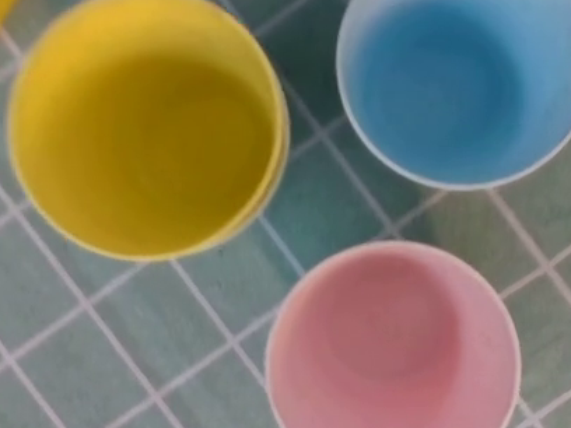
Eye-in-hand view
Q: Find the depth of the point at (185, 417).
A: 33.1 centimetres
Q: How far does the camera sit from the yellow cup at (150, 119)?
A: 31.5 centimetres
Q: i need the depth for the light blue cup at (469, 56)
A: 31.6 centimetres
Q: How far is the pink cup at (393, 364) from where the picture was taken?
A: 31.9 centimetres
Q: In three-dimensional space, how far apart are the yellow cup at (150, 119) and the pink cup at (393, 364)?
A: 13.0 centimetres
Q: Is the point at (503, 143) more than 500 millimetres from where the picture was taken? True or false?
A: false
